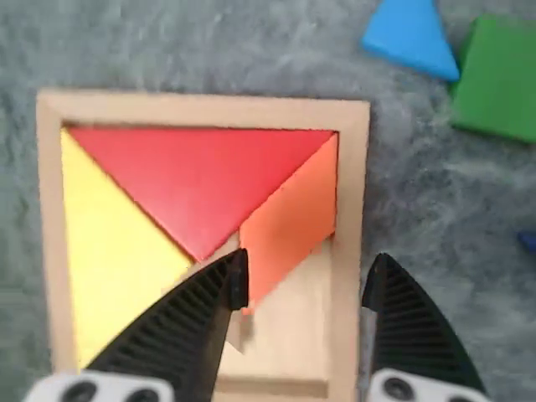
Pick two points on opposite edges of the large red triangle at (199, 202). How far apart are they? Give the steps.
Real size ≈ 4.8 cm
Edges: (198, 259), (201, 129)
Size in the image = √((201 − 198)² + (259 − 129)²) = 130 px
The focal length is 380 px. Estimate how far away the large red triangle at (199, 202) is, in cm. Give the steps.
Depth = focal length × real size ÷ size in the image = 380 × 4.8 ÷ 130 = 14.0 cm
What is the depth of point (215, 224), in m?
0.139
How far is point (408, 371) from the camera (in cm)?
7.9
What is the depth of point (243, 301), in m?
0.116
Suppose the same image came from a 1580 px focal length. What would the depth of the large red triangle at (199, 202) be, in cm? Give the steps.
Depth = focal length × real size ÷ size in the image = 1580 × 4.8 ÷ 130 = 58.3 cm
